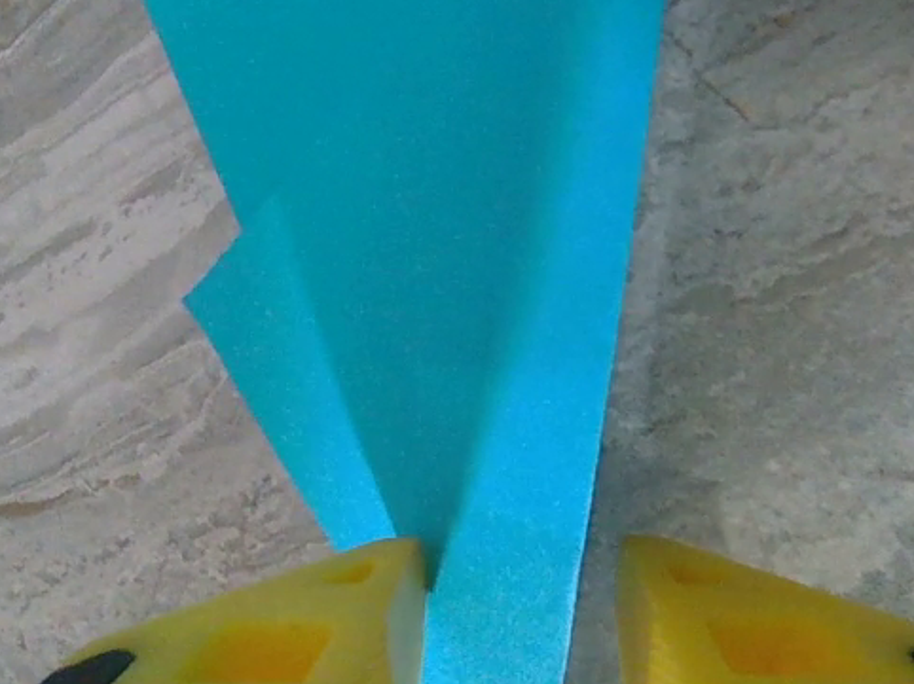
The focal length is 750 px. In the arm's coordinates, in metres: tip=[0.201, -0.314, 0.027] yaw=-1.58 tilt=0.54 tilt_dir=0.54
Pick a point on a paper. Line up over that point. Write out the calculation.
Paper: at (440, 129)
Going straight down, the gripper lands at: (537, 555)
Error right in the picture: about -0.014 m
Error up in the picture: about 0.059 m
Picture right, in the arm's axes = (cos(yaw), sin(yaw)) = (cos(-1.58), sin(-1.58)) = (-0.009, -1.000)
Picture up, in the arm's axes = (-sin(yaw), cos(yaw)) = (1.000, -0.009)
Move = error right * picture right + error up * picture up = -0.014 * (-0.009, -1.000) + 0.059 * (1.000, -0.009) = (0.059, 0.013) m
New position = tip + move = (0.201, -0.314) + (0.059, 0.013) = (0.260, -0.301) m
Length of the move = sqrt(0.059^2 + 0.013^2) = 0.060 m
Lined up before moving (within 0.02 m)? 0.060 >= 0.02, so no
